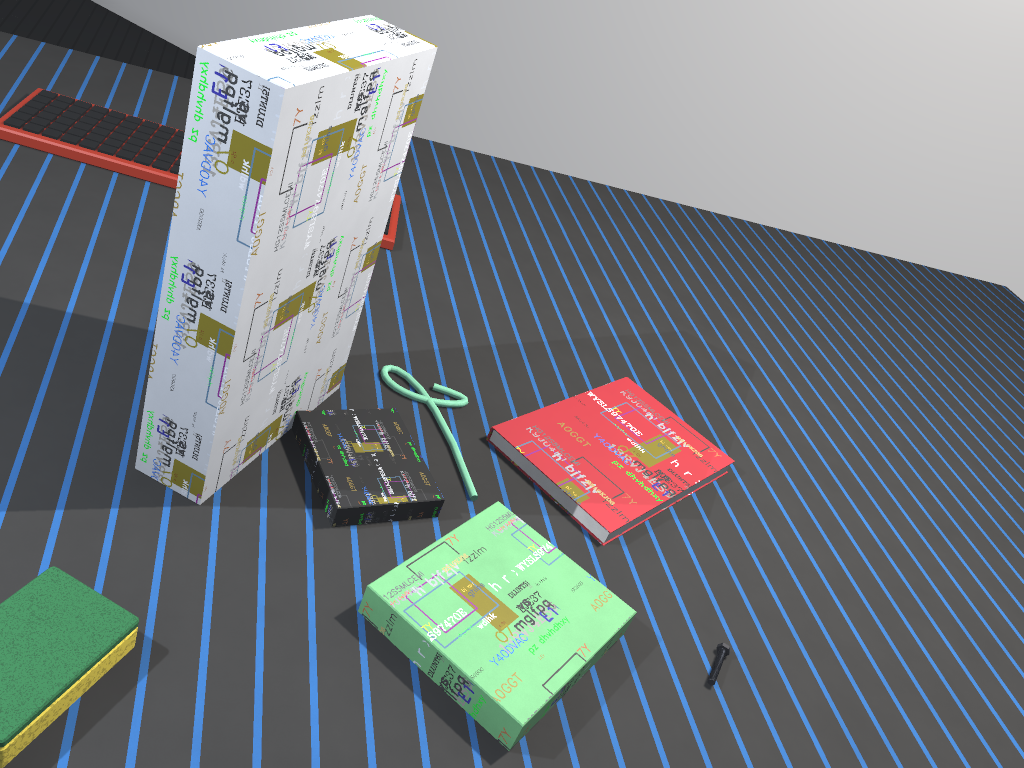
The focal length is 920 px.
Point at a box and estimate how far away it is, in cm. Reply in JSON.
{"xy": [273, 237], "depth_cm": 56.3}
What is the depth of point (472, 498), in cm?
76.1
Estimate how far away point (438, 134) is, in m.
3.086
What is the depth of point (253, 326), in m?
0.597
